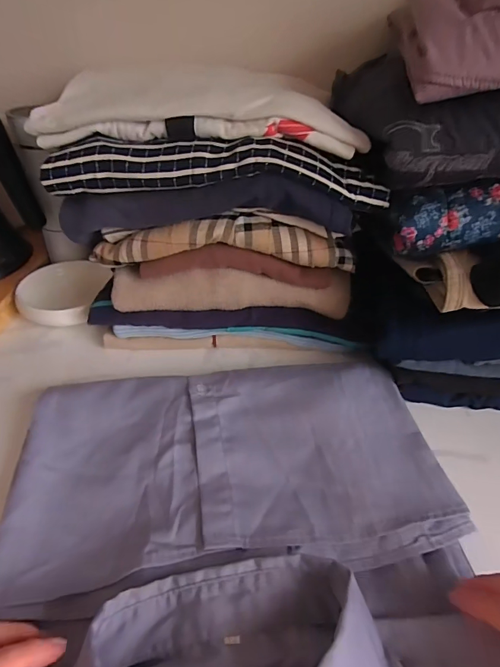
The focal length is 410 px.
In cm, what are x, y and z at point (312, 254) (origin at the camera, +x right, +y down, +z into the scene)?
(6.0, -7.5, 39.1)

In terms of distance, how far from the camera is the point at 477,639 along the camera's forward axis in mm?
239

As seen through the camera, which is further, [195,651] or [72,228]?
[72,228]

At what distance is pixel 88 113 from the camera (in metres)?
0.362

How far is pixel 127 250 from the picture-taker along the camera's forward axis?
39.9 cm

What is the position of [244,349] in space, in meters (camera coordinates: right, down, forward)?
(-0.006, 0.018, 0.463)

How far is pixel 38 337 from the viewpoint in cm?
48.6

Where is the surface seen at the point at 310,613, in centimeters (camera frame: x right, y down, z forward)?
(3.6, 17.0, 24.9)

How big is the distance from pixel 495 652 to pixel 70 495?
0.294 meters

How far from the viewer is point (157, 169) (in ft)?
1.140

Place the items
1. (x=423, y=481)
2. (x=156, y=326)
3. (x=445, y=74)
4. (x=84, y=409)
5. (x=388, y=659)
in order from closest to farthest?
(x=388, y=659)
(x=445, y=74)
(x=423, y=481)
(x=84, y=409)
(x=156, y=326)

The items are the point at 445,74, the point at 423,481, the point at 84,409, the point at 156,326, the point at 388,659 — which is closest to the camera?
the point at 388,659

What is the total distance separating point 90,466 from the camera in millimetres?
333

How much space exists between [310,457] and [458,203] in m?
0.240

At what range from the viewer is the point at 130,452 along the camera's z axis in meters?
0.343

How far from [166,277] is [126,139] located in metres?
0.129

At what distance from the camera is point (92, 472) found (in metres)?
0.329

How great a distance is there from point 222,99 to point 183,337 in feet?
0.766

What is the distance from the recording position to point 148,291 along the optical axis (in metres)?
0.422

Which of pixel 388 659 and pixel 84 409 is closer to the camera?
pixel 388 659

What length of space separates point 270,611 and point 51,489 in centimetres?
18.4

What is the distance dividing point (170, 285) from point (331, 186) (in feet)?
0.596

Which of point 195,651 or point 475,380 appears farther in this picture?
point 475,380
